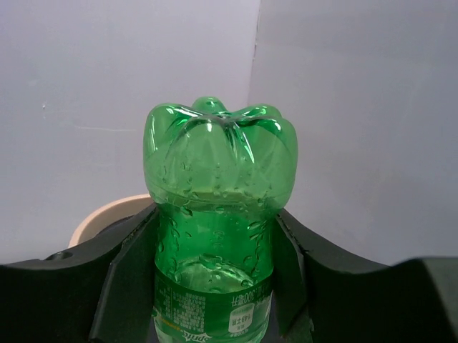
Q1. Please estimate the fingertips' distance from the green bottle.
A1. Distance is 5.5cm.

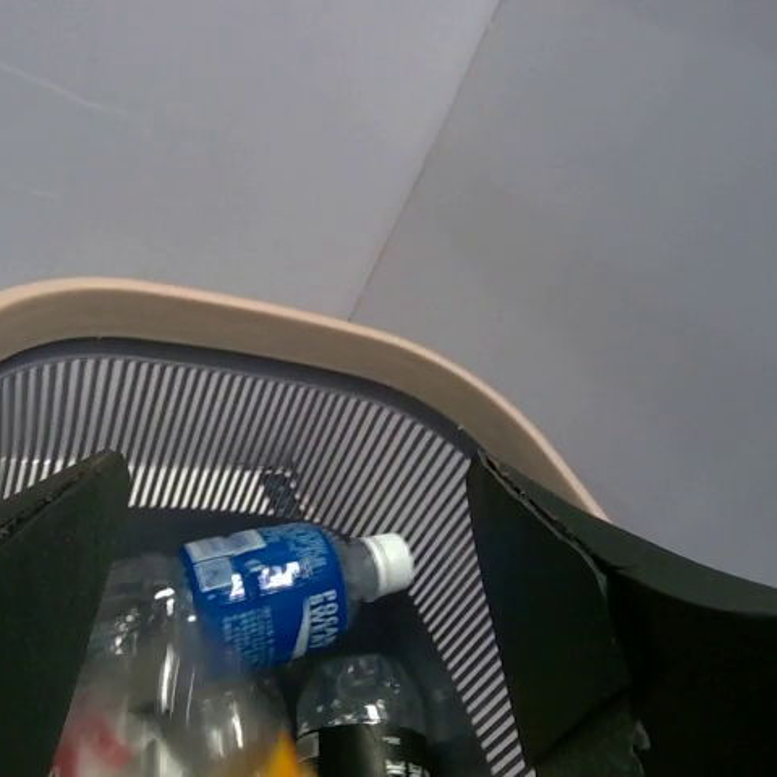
Q2. Please estimate the fingertips' distance from the bottle at 274,591.
A2. Distance is 15.2cm.

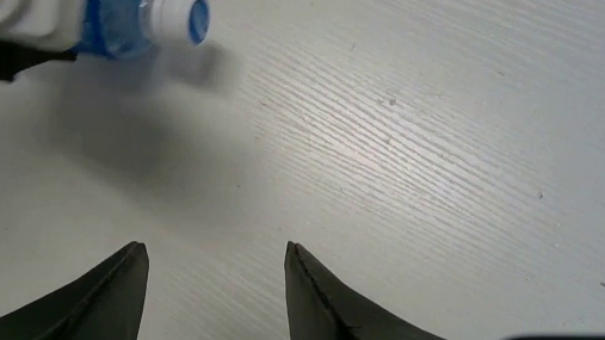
Q3. Please estimate the fingertips' distance from the white cap.
A3. Distance is 15.3cm.

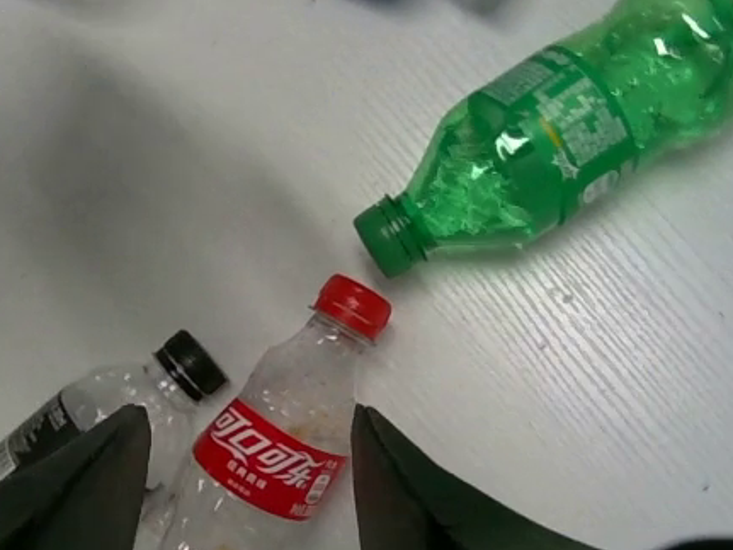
Q4. Please estimate the fingertips' distance from the green bottle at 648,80.
A4. Distance is 19.2cm.

